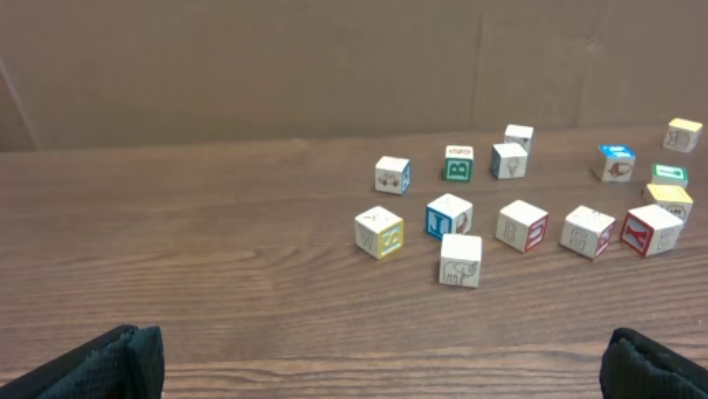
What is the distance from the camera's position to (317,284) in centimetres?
36.2

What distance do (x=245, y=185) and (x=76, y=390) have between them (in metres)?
0.447

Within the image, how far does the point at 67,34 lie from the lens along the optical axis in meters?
0.593

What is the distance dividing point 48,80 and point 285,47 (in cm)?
34.5

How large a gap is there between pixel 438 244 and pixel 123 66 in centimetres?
49.6

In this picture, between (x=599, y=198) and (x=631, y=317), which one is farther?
(x=599, y=198)

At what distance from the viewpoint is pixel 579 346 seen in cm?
29.5

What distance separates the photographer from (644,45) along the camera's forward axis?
563 mm

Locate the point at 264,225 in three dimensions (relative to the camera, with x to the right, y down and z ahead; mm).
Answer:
(-87, 25, 439)

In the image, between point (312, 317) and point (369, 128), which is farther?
point (369, 128)

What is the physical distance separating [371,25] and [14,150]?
1.917ft

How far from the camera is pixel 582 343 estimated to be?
0.297 meters

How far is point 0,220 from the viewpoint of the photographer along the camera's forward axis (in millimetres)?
471

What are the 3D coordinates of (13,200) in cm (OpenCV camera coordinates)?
(-38.2, 0.1, 50.5)

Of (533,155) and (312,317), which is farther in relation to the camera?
(533,155)

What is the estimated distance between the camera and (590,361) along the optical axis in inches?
11.22

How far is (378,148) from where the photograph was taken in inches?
22.87

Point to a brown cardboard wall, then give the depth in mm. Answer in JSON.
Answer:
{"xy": [338, 29], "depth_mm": 566}
